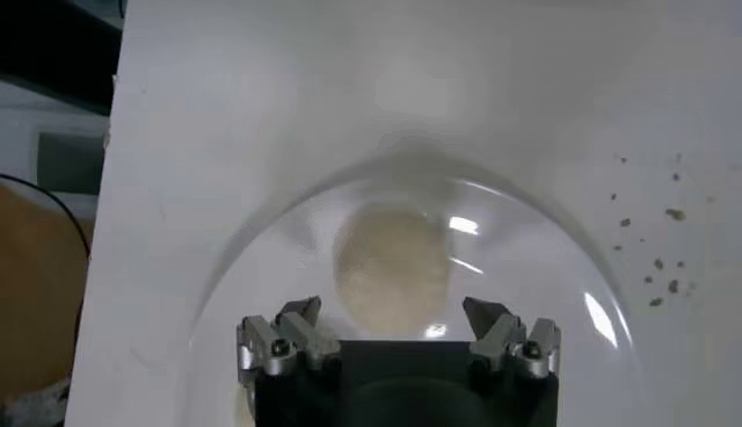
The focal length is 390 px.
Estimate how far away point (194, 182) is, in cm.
29.4
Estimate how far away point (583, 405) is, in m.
0.278
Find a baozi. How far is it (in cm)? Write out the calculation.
Position in the image: (392, 269)
Edge pixels: (389, 333), (395, 204)
Size in pixels = sqrt((395 - 389)^2 + (333 - 204)^2) = 129 px
Physical size: about 9.4 cm
Depth = focal length * physical size / size in pixels = 390 * 9.4 / 129 = 28.4 cm
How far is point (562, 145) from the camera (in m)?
0.307
